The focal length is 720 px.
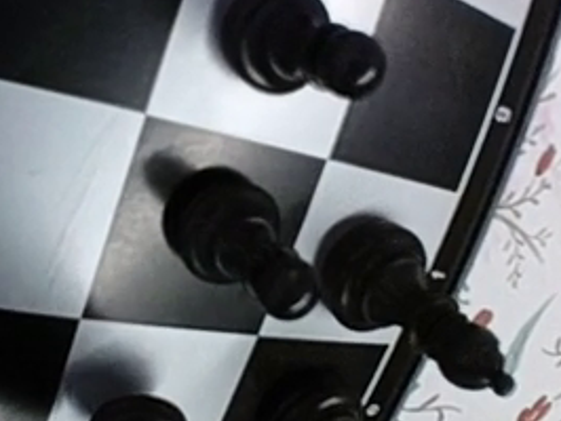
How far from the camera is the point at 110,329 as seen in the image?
0.10m

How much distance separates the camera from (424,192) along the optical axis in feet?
0.41

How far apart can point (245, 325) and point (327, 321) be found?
1.7cm

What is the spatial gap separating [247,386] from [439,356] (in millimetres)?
36

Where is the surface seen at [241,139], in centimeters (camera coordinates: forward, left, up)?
(10.2, 0.6, 1.0)

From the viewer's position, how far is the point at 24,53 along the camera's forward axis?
0.08 metres

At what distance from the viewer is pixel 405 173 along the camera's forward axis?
12.1 cm

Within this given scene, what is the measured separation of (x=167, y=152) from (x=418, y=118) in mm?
44

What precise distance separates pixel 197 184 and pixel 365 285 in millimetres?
34

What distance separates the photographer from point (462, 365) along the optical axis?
10.0 centimetres

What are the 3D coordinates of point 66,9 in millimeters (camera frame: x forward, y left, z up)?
(82, 26, 25)

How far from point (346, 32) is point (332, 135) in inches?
1.20

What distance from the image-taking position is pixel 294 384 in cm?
12.6

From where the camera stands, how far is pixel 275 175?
108mm

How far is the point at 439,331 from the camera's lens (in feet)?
0.34

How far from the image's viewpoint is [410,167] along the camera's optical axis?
0.398 ft

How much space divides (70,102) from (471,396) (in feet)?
0.48

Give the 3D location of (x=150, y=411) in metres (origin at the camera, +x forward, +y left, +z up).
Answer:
(0.104, 0.019, -0.030)
